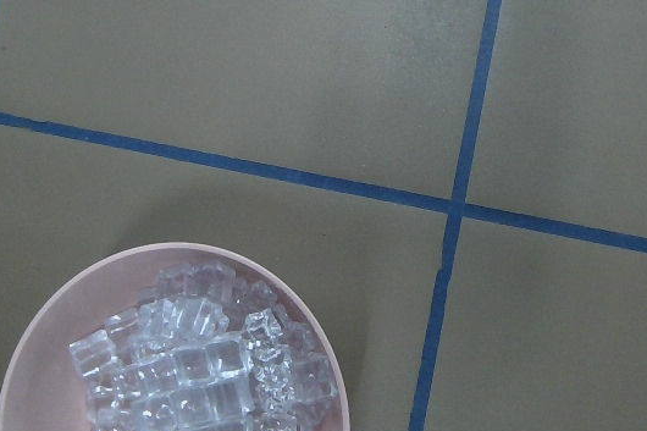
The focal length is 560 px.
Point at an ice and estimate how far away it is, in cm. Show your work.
Pixel: (192, 360)
Opposite edges: (188, 346), (195, 382)
Apparent size = √((195 - 188)² + (382 - 346)²) = 37 px
Actual size ≈ 2.3 cm
Distance from the camera = focal length · actual size / apparent size = 560 · 2.3 / 37 = 34.8 cm
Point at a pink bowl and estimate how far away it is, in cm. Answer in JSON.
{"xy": [42, 423], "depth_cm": 34.7}
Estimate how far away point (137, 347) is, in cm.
36.3
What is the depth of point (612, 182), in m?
0.40
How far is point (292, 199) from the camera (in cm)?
42.2
